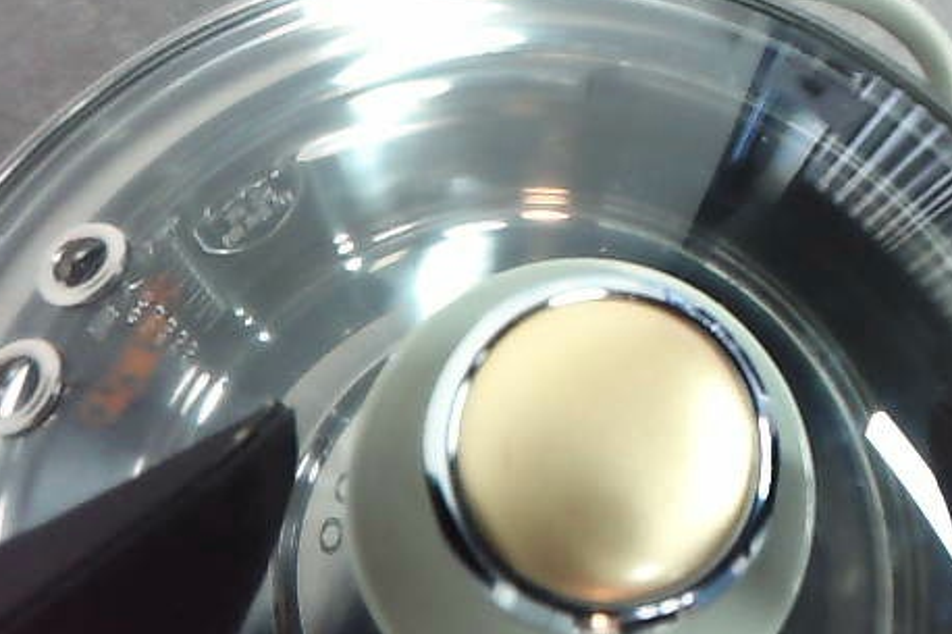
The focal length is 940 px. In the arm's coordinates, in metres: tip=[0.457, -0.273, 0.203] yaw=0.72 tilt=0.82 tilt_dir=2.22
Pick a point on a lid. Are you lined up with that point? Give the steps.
Lid: pixel (304, 206)
Going straight down, the gripper lands at: (612, 429)
Gap right in the image ≈ -0.067 m
Gap up in the image ≈ 0.072 m
Image right, in the arm's axes = (cos(yaw), sin(yaw)) = (cos(0.72), sin(0.72)) = (0.752, 0.659)
Image up, in the arm's axes = (-sin(yaw), cos(yaw)) = (-0.659, 0.752)
Move = gap right * image right + gap up * image up = -0.067 * (0.752, 0.659) + 0.072 * (-0.659, 0.752) = (-0.098, 0.010) m
Goal = tip + move = (0.457, -0.273) + (-0.098, 0.010) = (0.359, -0.263) m
Distance to move = sqrt((-0.098)^2 + 0.010^2) = 0.099 m
Lined up (within 0.02 m)? 0.099 >= 0.02, so no
